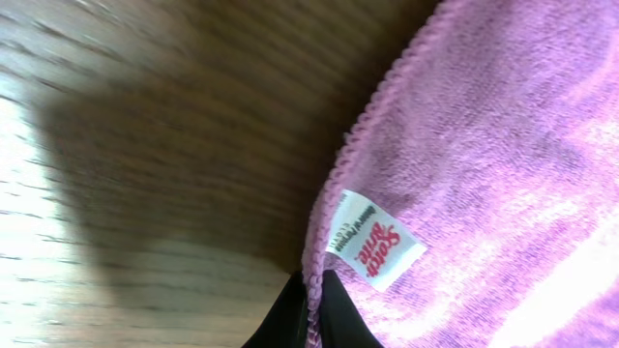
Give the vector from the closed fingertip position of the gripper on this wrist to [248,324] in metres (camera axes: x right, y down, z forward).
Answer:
(-0.020, 0.016, 0.008)

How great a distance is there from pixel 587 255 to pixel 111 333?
18.8 cm

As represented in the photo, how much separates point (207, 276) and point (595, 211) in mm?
152

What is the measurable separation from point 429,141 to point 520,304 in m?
0.110

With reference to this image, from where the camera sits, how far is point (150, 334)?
0.090 metres

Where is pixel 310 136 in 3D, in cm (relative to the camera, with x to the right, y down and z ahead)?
(0.0, -0.9, 7.7)

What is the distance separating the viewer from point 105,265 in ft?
0.242

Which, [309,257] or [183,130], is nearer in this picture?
[183,130]

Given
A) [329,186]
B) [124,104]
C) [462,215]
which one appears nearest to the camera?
[124,104]

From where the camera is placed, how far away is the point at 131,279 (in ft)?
0.257

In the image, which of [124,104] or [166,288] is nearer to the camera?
[124,104]

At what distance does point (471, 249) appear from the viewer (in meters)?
0.114

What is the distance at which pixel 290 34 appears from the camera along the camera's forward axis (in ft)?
0.210

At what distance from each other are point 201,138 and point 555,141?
0.110 m

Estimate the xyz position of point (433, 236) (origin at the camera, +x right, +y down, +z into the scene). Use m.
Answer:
(0.041, 0.021, 0.105)

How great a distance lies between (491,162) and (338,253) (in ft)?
0.182

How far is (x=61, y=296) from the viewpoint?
0.240ft

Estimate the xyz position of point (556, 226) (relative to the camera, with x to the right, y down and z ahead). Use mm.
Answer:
(98, 21, 125)

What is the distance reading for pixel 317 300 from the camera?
3.04 inches

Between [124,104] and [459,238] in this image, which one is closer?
[124,104]

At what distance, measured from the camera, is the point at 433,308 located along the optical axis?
125 millimetres

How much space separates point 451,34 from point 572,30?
1.58 inches

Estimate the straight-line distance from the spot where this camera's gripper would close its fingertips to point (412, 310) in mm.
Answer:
51

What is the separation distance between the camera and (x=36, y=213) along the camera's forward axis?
62 millimetres

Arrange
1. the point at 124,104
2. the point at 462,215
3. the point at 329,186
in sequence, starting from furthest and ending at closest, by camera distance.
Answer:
1. the point at 462,215
2. the point at 329,186
3. the point at 124,104

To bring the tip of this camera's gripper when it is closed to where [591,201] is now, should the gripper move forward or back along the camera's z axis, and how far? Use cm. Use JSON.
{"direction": "forward", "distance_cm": 2.9}

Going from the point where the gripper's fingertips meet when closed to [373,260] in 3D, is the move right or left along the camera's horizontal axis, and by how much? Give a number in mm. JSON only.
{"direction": "right", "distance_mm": 19}
